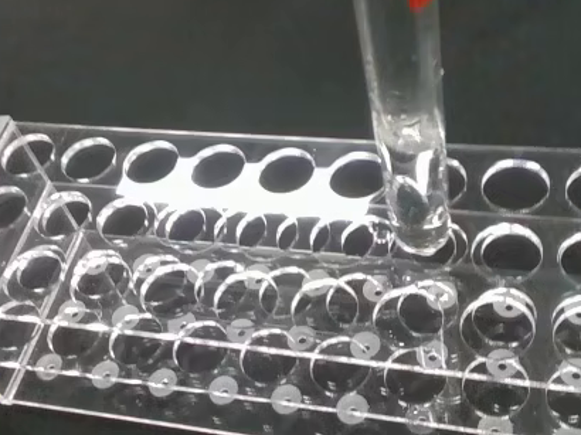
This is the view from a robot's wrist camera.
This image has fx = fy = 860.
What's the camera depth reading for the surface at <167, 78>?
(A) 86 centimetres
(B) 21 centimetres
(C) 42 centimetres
C

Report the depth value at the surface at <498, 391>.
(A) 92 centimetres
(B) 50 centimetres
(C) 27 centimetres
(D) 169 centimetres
C

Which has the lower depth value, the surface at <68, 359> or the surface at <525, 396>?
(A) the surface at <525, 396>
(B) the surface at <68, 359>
A

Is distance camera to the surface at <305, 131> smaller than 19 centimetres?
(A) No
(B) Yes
A

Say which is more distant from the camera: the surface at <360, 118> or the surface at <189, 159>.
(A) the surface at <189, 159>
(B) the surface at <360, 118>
B

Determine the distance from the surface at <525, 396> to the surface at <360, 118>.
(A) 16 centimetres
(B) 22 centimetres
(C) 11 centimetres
A

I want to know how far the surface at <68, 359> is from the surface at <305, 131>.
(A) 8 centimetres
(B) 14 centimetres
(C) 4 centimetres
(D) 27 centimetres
B

